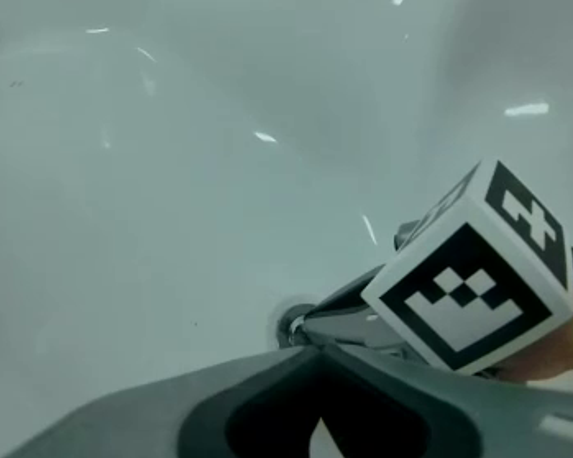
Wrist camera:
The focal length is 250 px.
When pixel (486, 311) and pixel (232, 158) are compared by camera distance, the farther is pixel (232, 158).
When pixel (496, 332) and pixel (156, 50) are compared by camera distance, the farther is pixel (156, 50).
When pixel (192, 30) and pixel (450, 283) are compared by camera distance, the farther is pixel (192, 30).
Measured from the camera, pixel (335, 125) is 0.331 m away.
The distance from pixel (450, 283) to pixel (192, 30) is 0.485 m.
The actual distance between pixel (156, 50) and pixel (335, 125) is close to 0.348 m.
